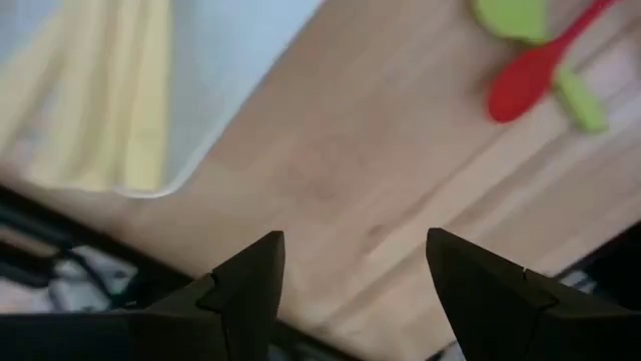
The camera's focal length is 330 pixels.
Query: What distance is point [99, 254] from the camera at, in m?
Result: 0.282 m
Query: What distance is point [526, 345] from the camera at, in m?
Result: 0.061 m
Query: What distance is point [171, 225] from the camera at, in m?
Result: 0.301 m
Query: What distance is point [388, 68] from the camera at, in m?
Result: 0.245 m
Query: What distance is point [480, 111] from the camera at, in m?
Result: 0.274 m
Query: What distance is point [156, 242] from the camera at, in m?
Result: 0.311 m
